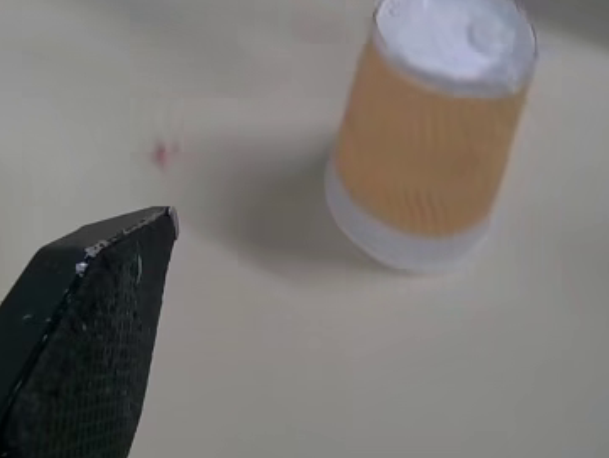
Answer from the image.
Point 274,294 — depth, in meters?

~0.234 m.

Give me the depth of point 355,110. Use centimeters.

~21.5 cm.

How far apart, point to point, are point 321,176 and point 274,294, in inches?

~2.1 in.

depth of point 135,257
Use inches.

~3.4 in.

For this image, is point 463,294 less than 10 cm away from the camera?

Nope.

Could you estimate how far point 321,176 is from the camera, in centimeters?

~26.0 cm.

